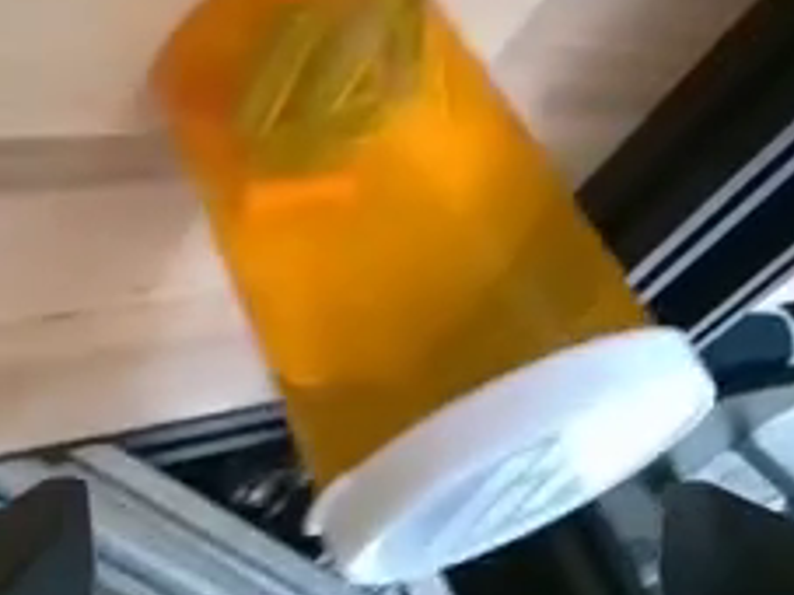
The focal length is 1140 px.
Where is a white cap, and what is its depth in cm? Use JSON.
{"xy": [571, 418], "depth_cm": 10.9}
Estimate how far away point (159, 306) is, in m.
0.21
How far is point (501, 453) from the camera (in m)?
0.11
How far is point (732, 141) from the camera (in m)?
0.20
